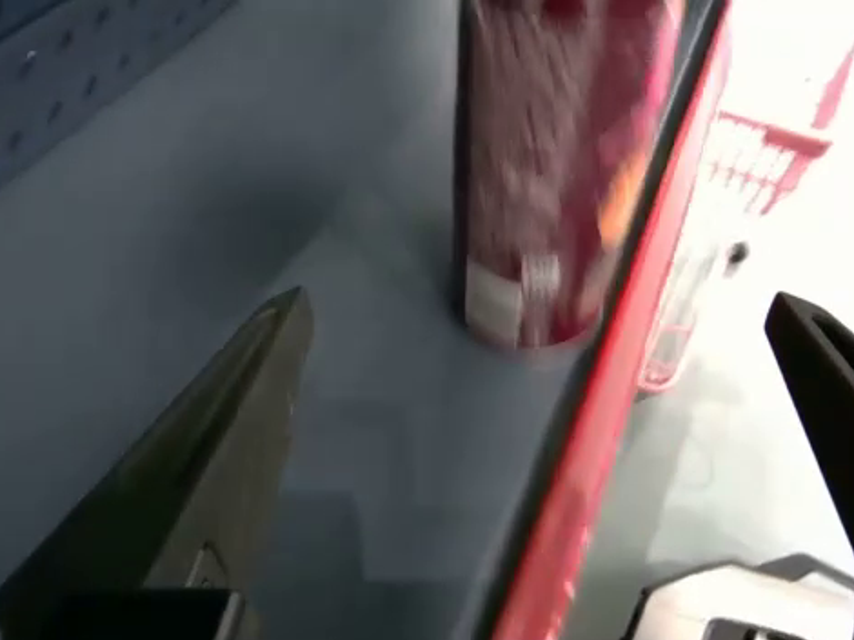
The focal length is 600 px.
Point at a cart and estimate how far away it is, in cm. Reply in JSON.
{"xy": [767, 137], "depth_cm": 67.9}
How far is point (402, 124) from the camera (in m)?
0.322
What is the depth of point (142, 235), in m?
0.270
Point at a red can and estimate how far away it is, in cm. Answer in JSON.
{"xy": [566, 62], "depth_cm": 14.1}
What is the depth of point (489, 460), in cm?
21.7
